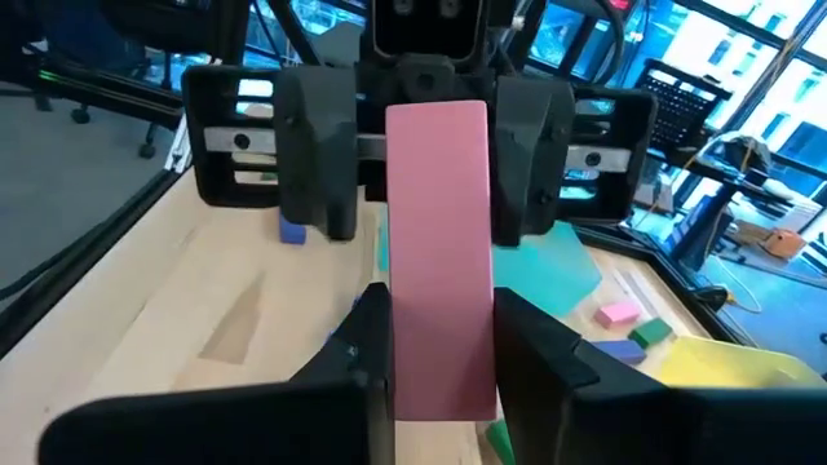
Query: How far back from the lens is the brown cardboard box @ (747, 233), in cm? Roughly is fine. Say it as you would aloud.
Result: three hundred seventy-nine centimetres
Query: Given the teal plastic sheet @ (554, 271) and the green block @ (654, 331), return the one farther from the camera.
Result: the green block
